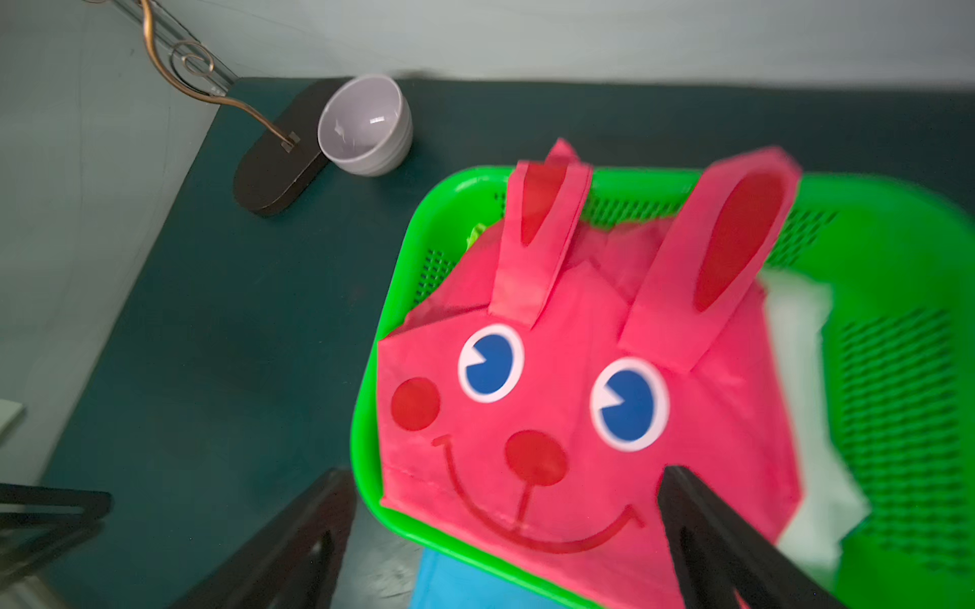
Query: The raincoat at x=580, y=394 - right of the hand or not?
Result: yes
Query: What's the approach-axis offset to the raincoat at x=580, y=394 from the fingertips?
Result: about 5.3 in
